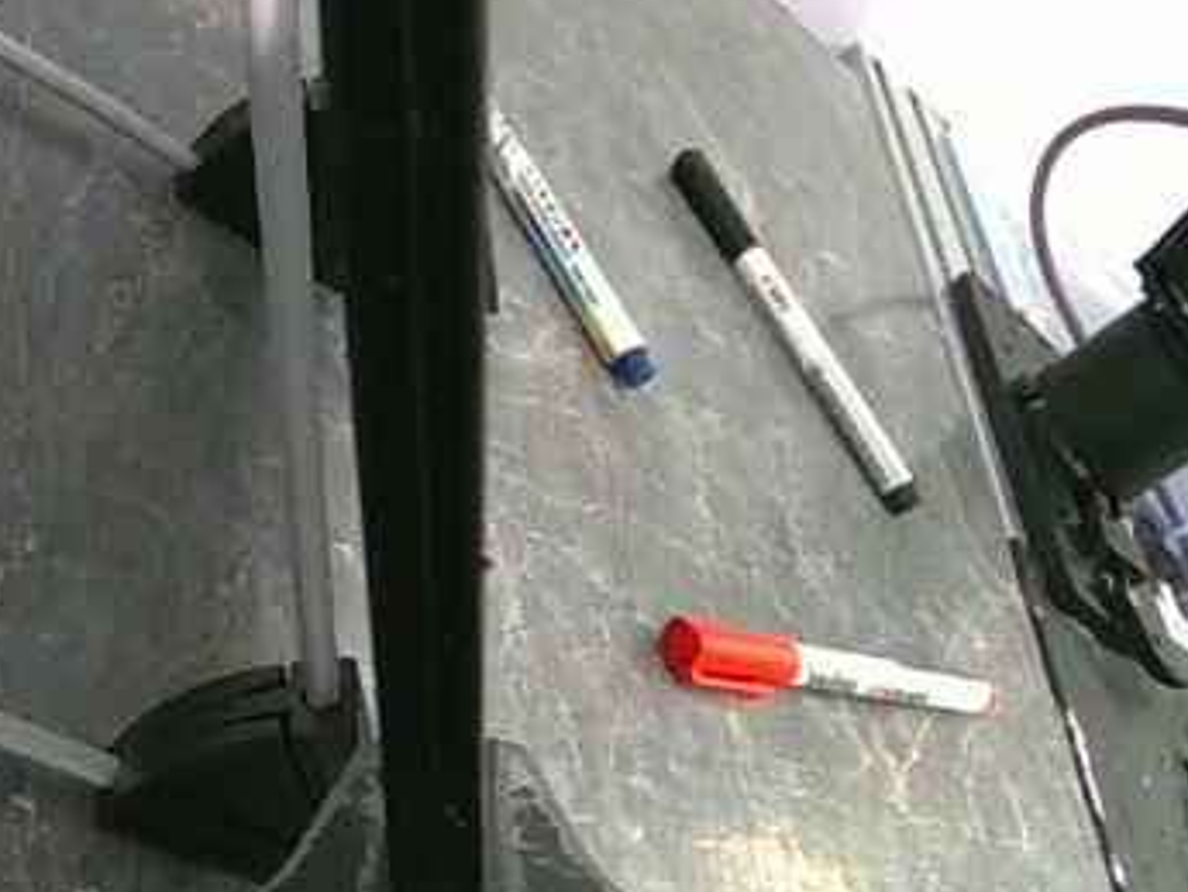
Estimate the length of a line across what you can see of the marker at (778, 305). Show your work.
Physical size ≈ 14.0 cm
Edge pixels: (682, 157), (911, 509)
Size in pixels = √((911 − 682)² + (509 − 157)²) = 420 px
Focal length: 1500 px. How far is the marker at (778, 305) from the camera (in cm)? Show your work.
Distance from the camera = focal length × physical size / size in pixels = 1500 × 14.0 / 420 = 50.0 cm
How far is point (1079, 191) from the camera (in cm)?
87.5
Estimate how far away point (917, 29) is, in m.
0.792
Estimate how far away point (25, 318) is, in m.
0.259
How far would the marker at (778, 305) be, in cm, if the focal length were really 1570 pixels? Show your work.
Distance from the camera = focal length × physical size / size in pixels = 1570 × 14.0 / 420 = 52.3 cm
